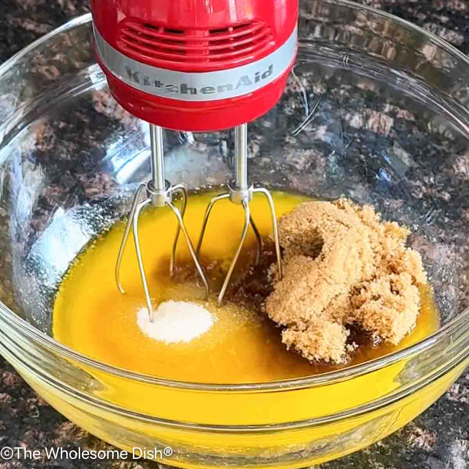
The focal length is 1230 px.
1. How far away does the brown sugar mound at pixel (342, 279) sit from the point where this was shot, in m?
0.616 m
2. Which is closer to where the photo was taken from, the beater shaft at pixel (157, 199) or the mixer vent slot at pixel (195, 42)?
the mixer vent slot
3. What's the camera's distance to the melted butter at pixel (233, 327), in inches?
24.4 in
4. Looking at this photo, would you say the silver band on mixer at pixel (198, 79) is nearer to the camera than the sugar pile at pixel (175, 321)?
yes
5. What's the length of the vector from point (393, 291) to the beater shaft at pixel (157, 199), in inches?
5.1 in
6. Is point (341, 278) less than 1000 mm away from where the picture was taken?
yes
